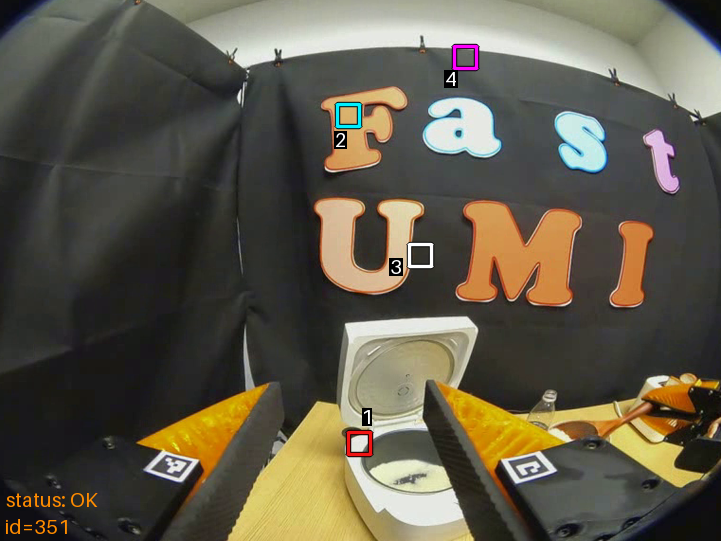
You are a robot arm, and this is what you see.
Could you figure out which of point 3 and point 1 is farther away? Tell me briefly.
Looks like point 3.
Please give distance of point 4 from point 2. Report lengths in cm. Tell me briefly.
approx 49.8 cm
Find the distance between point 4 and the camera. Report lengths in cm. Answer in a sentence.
I'd say 75.4 cm.
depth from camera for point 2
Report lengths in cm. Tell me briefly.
87.0 cm.
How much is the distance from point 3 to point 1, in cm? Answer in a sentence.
My estimate is 57.9 cm.
